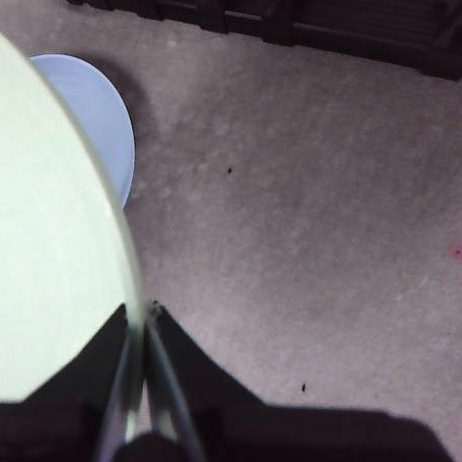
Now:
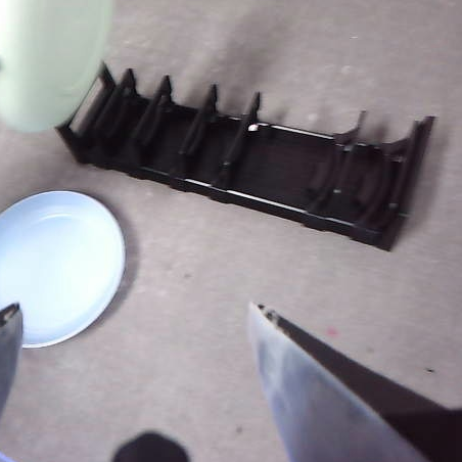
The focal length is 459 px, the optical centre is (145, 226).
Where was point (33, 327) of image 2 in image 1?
[36, 246]
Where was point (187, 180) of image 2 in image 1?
[227, 13]
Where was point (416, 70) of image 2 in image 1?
out of view
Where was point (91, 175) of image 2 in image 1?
[89, 22]
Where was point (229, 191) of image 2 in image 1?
[294, 24]
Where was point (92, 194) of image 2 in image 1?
[90, 54]
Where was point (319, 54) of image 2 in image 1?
out of view
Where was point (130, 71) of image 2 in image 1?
out of view
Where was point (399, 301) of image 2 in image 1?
out of view
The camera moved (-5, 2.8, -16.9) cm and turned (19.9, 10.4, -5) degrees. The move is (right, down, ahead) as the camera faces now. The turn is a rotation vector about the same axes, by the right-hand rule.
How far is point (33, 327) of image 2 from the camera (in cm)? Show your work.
Match in image 1: (36, 246)
Lens distortion: small
Without the rotation = (36, 246) rotated by (-19.9, -10.4, 5) degrees = (-80, 407)
Shift in x = -80 - 33 = -113 px
Pixels from centre = -80 - 145 = -225 px
Depth = (focal length * move right - pixels from centre * move ahead) / shift = (459 * (-5) - (-225) * (-16.9)) / (-113) = (-2295 - 3802.5) / (-113) = -6097.5 / (-113) = 54.0 cm
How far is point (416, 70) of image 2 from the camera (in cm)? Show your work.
Match in image 1: out of view, so can't triangulate
Depth by eye: about 56.8 cm
